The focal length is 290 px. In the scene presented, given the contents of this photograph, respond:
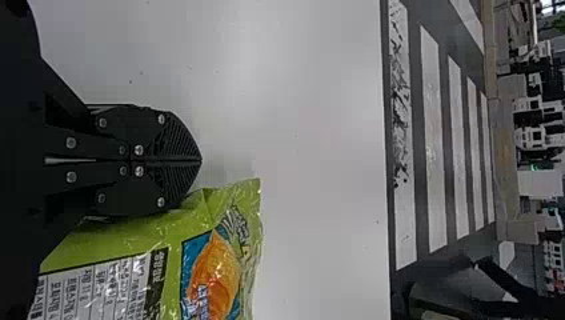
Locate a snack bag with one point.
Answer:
(220,266)

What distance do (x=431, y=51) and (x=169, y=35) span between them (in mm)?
3447

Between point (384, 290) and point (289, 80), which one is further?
point (384, 290)

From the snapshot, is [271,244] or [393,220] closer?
[271,244]

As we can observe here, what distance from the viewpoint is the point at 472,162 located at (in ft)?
13.551

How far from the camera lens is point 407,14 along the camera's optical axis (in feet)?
8.683

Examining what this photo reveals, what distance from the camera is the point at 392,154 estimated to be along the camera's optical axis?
2241mm

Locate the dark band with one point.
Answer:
[156, 276]

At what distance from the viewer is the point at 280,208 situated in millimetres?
293

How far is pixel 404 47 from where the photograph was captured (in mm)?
2546

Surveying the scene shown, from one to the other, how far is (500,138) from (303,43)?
6.707 m

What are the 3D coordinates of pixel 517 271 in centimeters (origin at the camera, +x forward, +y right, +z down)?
(691.7, 555.9, 271.6)

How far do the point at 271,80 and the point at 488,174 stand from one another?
581.2 cm

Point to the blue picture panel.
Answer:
(188, 247)

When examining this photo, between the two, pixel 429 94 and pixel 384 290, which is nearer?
pixel 384 290

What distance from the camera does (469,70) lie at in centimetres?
434.5

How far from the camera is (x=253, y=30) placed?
283mm

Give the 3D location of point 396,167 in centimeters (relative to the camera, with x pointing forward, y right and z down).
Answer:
(227.9, 86.2, 6.7)

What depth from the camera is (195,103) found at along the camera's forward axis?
0.234 meters

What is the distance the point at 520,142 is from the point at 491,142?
2875mm
